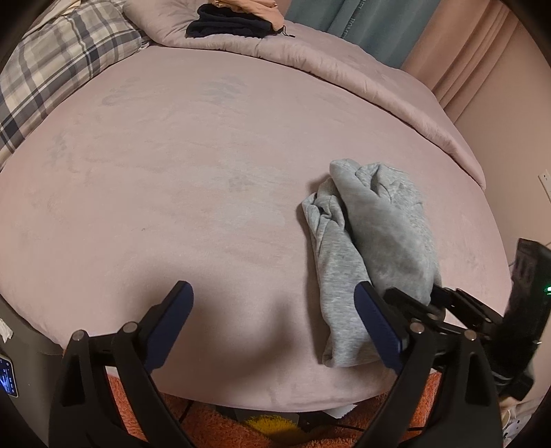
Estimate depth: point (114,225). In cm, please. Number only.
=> 18.1
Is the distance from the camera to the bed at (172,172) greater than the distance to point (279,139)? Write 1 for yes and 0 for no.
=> 0
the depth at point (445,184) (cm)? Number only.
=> 47.9
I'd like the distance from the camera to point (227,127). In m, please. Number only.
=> 0.303
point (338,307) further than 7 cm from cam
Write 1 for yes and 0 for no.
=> 1
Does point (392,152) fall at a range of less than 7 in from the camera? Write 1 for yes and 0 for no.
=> 0
